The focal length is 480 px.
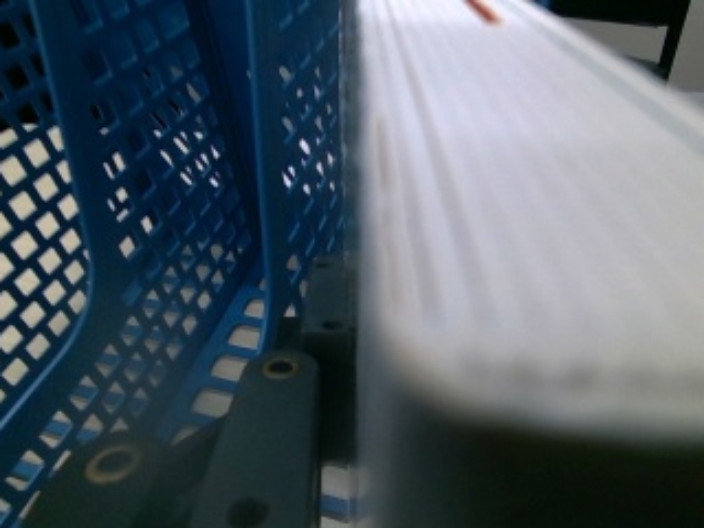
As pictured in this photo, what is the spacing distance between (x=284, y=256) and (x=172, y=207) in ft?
0.314

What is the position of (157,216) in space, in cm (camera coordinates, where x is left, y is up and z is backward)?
(9.9, 2.4, -24.0)

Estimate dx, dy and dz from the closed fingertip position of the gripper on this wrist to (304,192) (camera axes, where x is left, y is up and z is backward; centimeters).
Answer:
(2.7, 3.7, -9.1)

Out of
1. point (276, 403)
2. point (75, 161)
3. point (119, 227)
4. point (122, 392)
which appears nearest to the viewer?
point (276, 403)

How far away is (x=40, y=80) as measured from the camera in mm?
254

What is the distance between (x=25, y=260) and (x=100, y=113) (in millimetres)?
118

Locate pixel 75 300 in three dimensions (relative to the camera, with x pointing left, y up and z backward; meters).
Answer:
(0.178, -0.023, -0.304)

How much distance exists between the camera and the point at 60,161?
0.275 meters

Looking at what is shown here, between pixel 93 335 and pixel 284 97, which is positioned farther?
pixel 93 335

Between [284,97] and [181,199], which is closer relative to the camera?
[284,97]

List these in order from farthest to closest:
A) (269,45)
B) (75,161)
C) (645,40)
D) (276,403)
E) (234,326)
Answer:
(645,40)
(234,326)
(75,161)
(269,45)
(276,403)

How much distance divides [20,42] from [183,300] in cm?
15.8

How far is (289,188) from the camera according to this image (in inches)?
7.35

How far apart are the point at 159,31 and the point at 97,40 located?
0.043 metres

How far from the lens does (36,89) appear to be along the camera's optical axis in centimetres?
25.1

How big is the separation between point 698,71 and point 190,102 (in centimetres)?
144.5

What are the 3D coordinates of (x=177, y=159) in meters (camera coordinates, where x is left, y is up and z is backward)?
(0.092, 0.055, -0.249)

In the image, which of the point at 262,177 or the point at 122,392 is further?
the point at 122,392

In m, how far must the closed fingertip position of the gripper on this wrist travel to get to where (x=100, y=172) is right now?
0.147

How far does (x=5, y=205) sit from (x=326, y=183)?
171mm

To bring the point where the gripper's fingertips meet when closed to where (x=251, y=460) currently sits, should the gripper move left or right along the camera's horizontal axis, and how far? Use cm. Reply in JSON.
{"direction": "left", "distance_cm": 1.8}

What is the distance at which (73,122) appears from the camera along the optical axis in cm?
18.2

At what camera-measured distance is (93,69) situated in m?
0.201

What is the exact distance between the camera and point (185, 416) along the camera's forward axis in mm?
265

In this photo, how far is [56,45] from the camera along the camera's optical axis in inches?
6.75

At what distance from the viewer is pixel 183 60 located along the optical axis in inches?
9.67

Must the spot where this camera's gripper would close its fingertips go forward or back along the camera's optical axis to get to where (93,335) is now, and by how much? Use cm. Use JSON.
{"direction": "forward", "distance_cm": 9.4}
